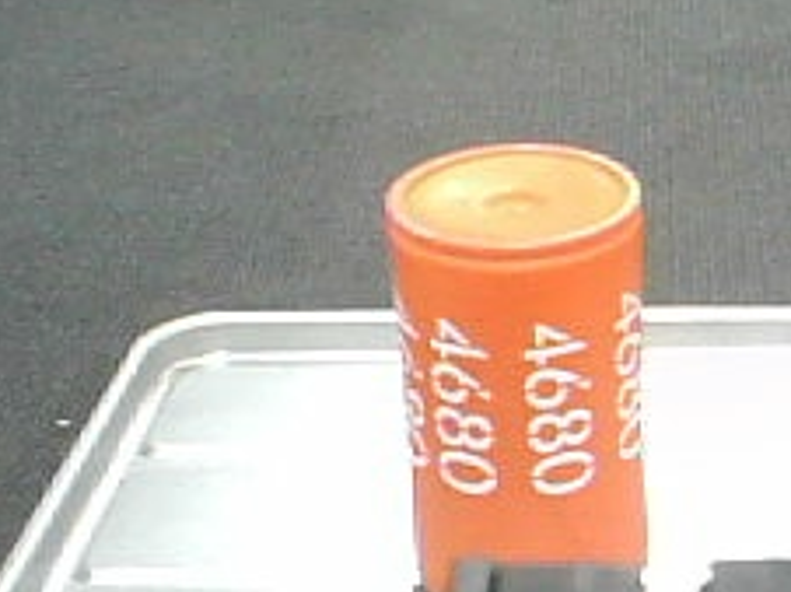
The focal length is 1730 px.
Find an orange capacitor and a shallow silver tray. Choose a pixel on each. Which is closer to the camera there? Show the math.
Orange capacitor: at (516, 243), depth ≈ 29.1 cm
Shallow silver tray: at (204, 586), depth ≈ 33.5 cm
Comparison: 29.1 < 33.5
Answer: orange capacitor
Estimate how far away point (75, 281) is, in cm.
45.2
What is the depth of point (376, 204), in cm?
49.3
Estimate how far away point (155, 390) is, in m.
0.397
